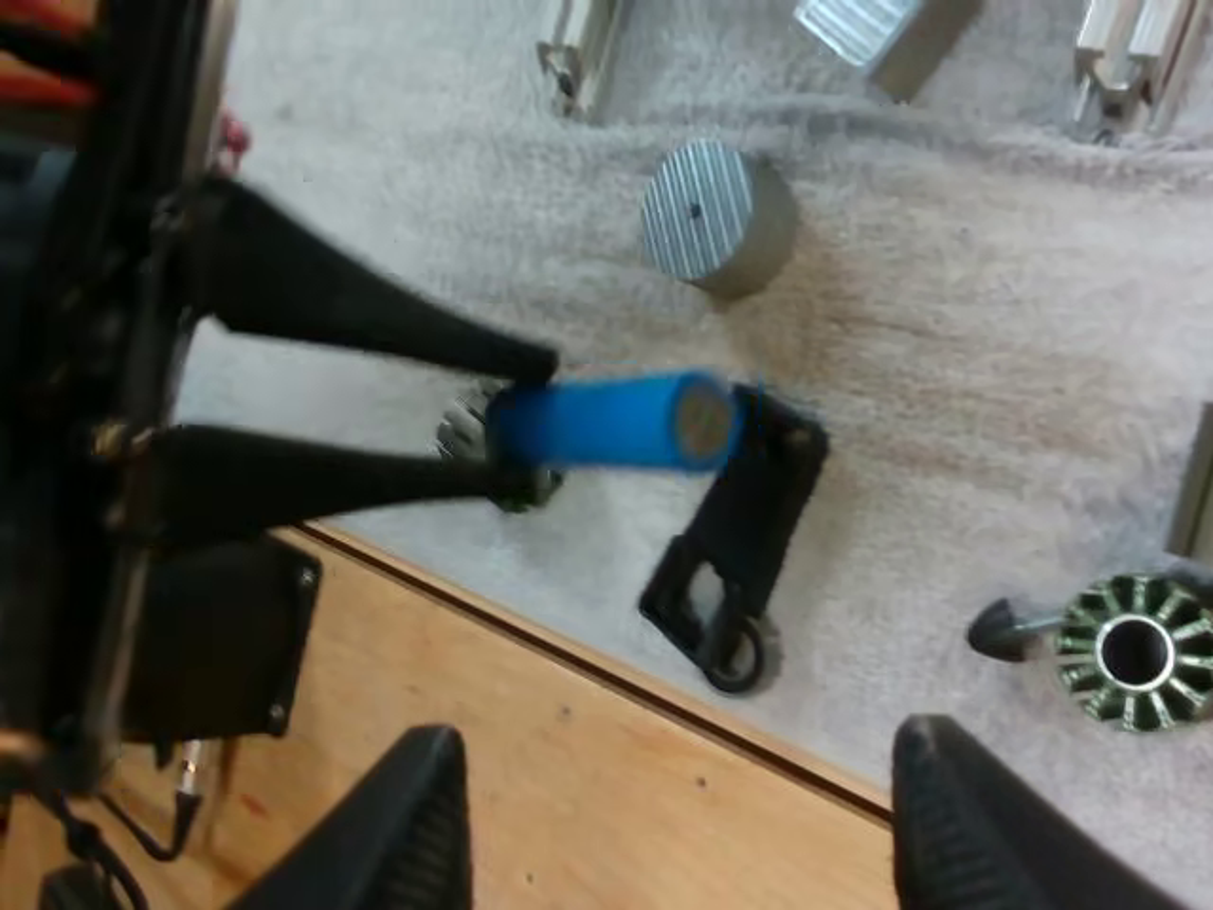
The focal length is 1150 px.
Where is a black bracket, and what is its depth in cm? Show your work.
Pixel: (747, 516)
Edge pixels: (692, 658), (802, 416)
Size in the image = √((802 - 692)² + (658 - 416)²) = 266 px
Real size ≈ 9.2 cm
Distance = focal length × real size / size in the image = 1150 × 9.2 / 266 = 39.8 cm
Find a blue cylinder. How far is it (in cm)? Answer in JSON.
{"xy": [675, 421], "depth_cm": 19.9}
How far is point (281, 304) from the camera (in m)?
0.215
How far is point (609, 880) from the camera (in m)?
0.443
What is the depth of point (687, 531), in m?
0.414
